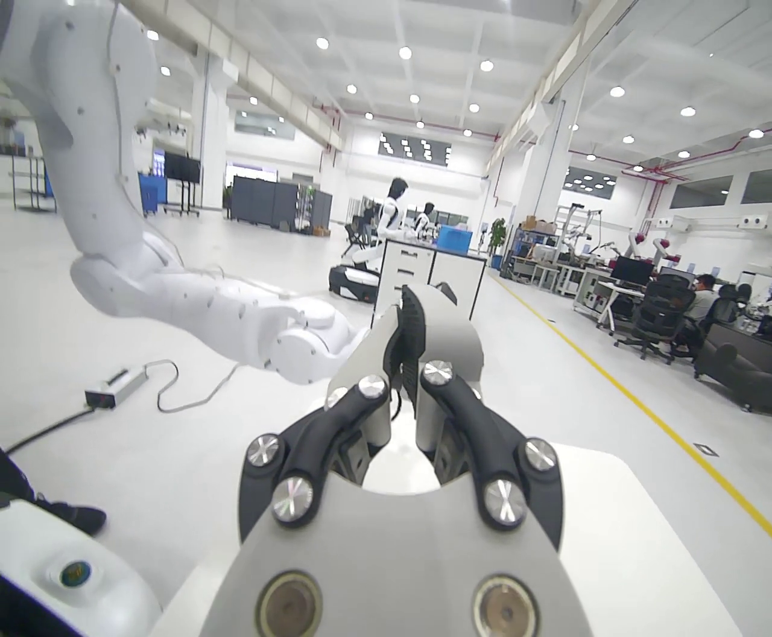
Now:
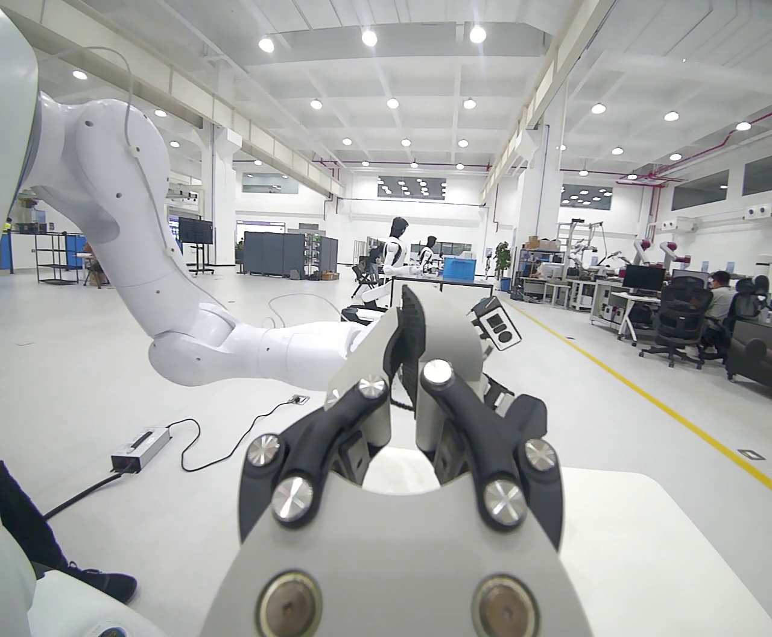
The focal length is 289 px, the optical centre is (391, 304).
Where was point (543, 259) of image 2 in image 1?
[537, 240]
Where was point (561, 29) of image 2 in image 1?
[592, 1]
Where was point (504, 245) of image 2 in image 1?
[501, 221]
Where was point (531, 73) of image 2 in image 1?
[555, 42]
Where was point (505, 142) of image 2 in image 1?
[517, 112]
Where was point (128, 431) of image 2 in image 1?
[104, 369]
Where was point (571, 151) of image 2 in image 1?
[583, 132]
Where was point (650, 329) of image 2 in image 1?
[629, 321]
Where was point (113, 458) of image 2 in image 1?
[87, 394]
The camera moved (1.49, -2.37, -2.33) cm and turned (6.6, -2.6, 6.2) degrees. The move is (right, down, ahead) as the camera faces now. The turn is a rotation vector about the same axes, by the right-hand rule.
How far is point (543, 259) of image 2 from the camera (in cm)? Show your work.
In image 1: (537, 240)
Lens distortion: small
With the camera's turn undone = (537, 240) rotated by (-6.6, 2.6, -6.2) degrees = (544, 257)
Parallax in y = 257 - 259 = -2 px, too small to triangulate
Estimated depth ≈ 594.7 cm
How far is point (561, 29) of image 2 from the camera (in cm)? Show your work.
In image 1: (592, 1)
Lens distortion: too large to triangulate
Estimated depth ≈ 351.9 cm
